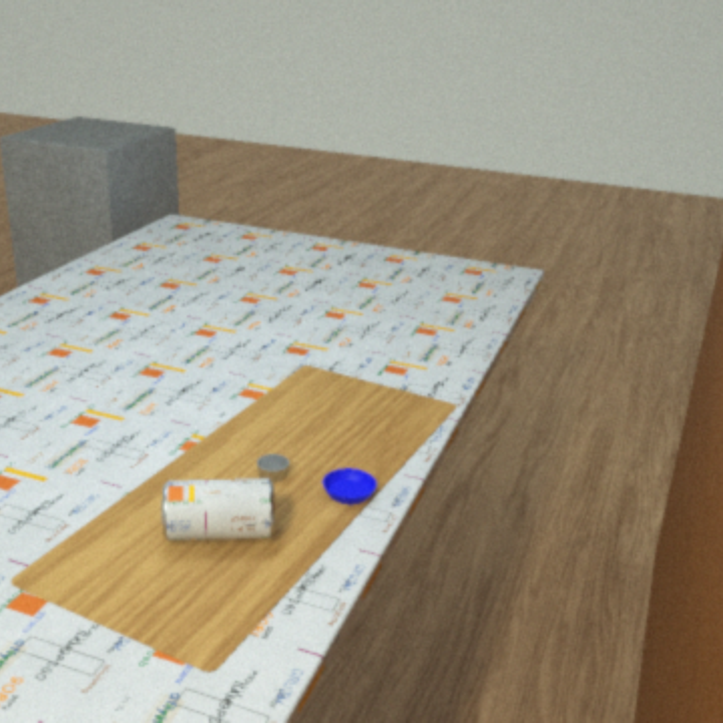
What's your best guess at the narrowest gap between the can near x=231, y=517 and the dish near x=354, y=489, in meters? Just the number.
0.075
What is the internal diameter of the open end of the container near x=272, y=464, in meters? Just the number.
0.037
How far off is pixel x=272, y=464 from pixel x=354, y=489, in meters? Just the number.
0.115
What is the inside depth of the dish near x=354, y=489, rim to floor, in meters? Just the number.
0.012
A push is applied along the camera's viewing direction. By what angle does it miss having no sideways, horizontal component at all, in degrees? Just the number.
65
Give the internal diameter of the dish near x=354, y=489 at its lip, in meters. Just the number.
0.063
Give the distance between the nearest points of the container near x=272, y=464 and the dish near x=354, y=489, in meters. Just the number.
0.049
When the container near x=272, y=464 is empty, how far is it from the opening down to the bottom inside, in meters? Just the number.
0.014
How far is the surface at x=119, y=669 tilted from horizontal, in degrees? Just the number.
0
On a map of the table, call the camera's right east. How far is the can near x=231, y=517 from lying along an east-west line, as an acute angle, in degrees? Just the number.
7
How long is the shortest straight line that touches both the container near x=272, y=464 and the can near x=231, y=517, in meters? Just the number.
0.070
